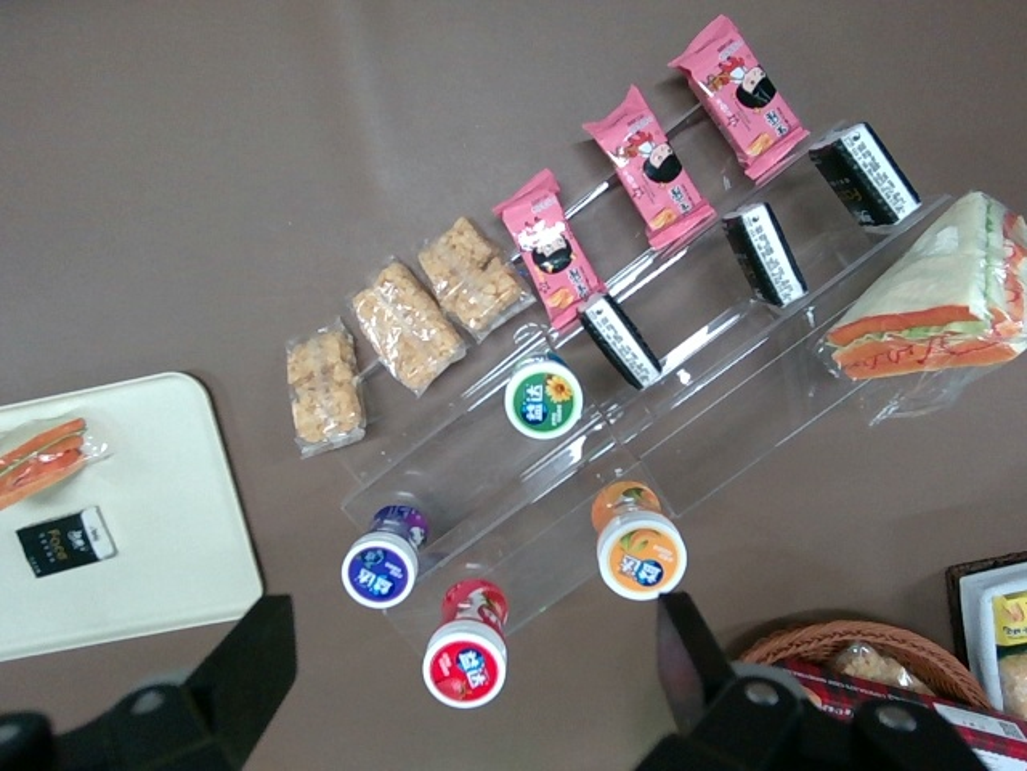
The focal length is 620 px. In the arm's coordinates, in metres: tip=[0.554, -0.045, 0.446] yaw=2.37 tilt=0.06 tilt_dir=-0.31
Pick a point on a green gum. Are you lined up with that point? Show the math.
Green gum: pixel (544, 400)
Going straight down, the gripper lands at: (529, 400)
Gap right in the image ≈ 0.011 m
Gap up in the image ≈ -0.001 m
Image right, in the arm's axes = (cos(yaw), sin(yaw)) = (cos(2.37), sin(2.37)) = (-0.717, 0.697)
Image up, in the arm's axes = (-sin(yaw), cos(yaw)) = (-0.697, -0.717)
Move = gap right * image right + gap up * image up = 0.011 * (-0.717, 0.697) + (-0.001) * (-0.697, -0.717) = (-0.007, 0.008) m
Target = tip + move = (0.554, -0.045) + (-0.007, 0.008) = (0.547, -0.037) m
Length of the move = sqrt((-0.007)^2 + 0.008^2) = 0.011 m
Lined up (within 0.02 m)? 0.011 < 0.02, so yes
